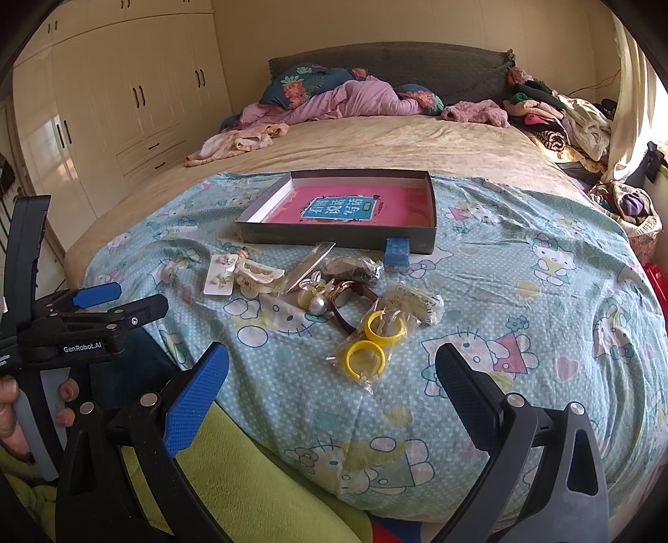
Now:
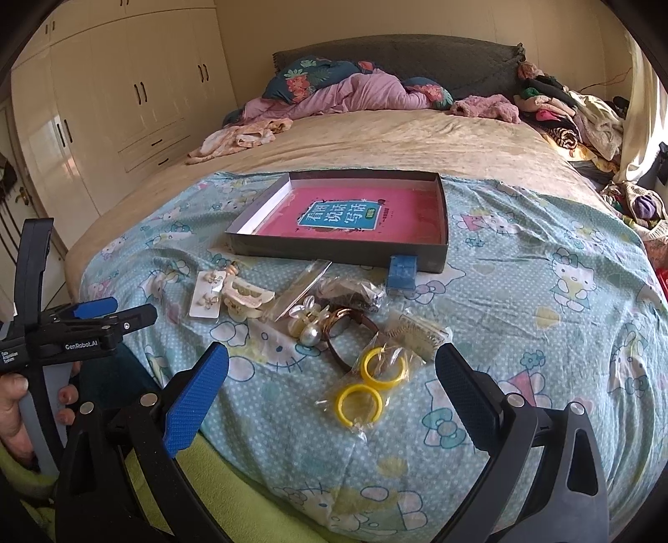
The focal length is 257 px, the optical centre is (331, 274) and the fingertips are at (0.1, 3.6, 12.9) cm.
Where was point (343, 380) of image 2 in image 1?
[350, 339]
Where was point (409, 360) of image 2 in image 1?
[406, 320]
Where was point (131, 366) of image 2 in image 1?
[144, 344]
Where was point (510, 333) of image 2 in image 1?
[495, 301]
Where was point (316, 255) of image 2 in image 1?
[319, 240]
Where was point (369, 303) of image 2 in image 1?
[369, 275]
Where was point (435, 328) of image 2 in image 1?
[427, 294]
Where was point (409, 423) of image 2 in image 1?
[410, 376]
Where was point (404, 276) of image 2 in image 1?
[398, 253]
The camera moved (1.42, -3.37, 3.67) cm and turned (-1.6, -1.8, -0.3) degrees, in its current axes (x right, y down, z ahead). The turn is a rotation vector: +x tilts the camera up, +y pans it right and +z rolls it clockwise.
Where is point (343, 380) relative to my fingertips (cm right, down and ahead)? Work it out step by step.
Match in image 1: (350, 339)
Lens distortion: too large to triangulate
Depth: about 20.0 cm
Right of the camera: about 1.0 cm
Down from the camera: about 8.8 cm
Offset = (right, down, depth) - fingertips = (1.0, 8.8, 20.0) - (0.1, 3.6, 12.9) = (0.9, 5.2, 7.1) cm
Would closing now pinch that exact spot? no
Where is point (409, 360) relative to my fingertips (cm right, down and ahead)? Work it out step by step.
Match in image 1: (406, 320)
Lens distortion: too large to triangulate
Depth: about 19.7 cm
Right of the camera: about 6.4 cm
Down from the camera: about 7.1 cm
Offset = (right, down, depth) - fingertips = (6.4, 7.1, 19.7) - (0.1, 3.6, 12.9) = (6.3, 3.5, 6.8) cm
Would closing now pinch that exact spot? no
